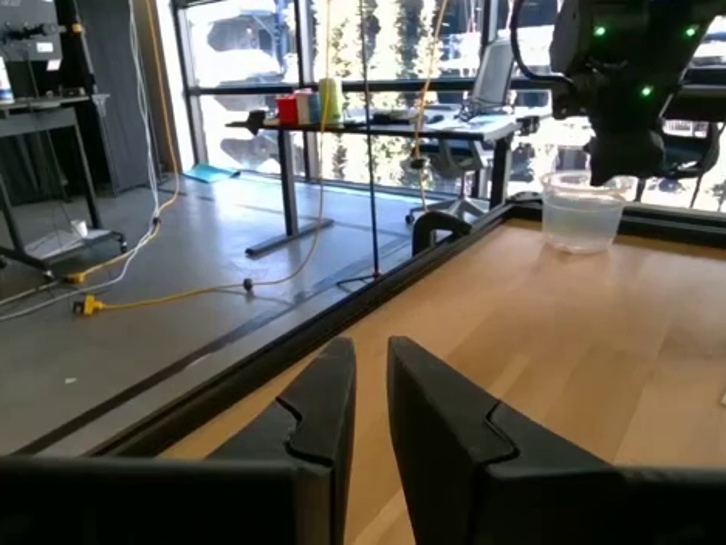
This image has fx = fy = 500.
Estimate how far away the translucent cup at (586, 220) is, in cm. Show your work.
Physical size ≈ 10.4 cm
Edges: (586, 172), (586, 253)
Size in the image = 253 - 172 = 81 px
Depth = focal length * physical size / size in the image = 500 * 10.4 / 81 = 64.2 cm
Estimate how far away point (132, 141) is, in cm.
405.7
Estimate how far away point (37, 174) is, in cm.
369.2
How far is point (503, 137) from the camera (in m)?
2.196
